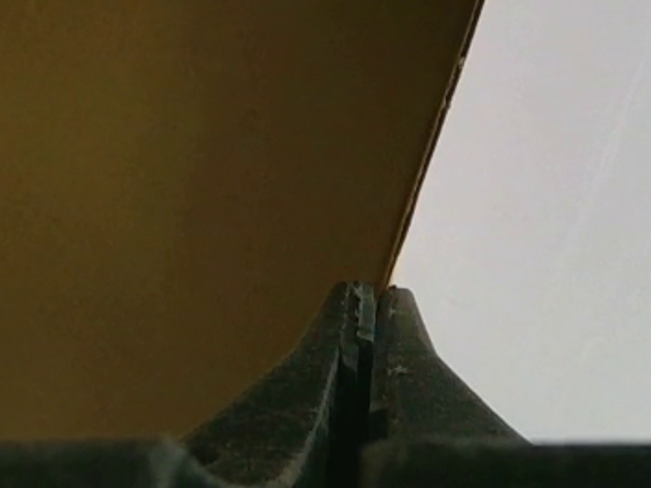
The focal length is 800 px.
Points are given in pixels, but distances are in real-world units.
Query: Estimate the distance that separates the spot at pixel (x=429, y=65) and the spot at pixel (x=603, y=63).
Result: 43.2 cm.
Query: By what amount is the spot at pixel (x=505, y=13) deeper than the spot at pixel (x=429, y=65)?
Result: 39.2 cm.
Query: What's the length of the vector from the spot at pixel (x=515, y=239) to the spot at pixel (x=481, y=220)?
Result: 2.9 cm.
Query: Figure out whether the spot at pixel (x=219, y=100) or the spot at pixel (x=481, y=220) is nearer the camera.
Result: The spot at pixel (x=219, y=100).
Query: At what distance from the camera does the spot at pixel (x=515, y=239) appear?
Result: 60.9 cm.
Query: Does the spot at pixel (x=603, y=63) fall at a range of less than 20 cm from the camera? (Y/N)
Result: N.
